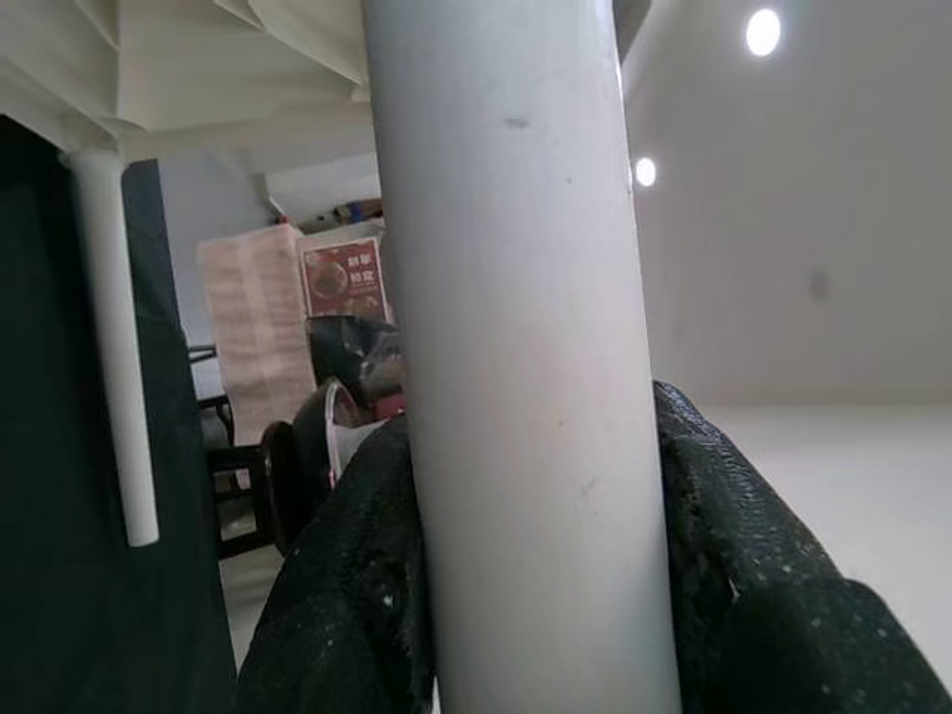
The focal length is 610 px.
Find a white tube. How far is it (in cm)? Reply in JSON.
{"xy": [500, 119], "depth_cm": 6.1}
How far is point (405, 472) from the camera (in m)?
0.071
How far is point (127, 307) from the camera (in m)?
0.567
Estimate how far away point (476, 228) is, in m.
0.062
